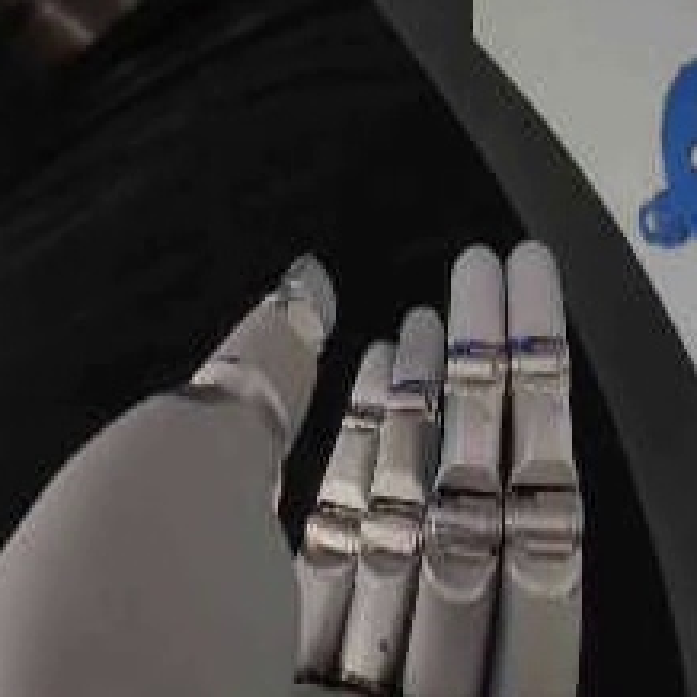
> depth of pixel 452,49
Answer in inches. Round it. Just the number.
15
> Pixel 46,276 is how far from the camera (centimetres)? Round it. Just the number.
93
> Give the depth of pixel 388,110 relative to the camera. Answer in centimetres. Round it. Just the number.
91
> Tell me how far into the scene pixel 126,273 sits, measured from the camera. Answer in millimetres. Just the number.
861
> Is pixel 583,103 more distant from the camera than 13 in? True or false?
False
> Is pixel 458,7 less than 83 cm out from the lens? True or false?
True
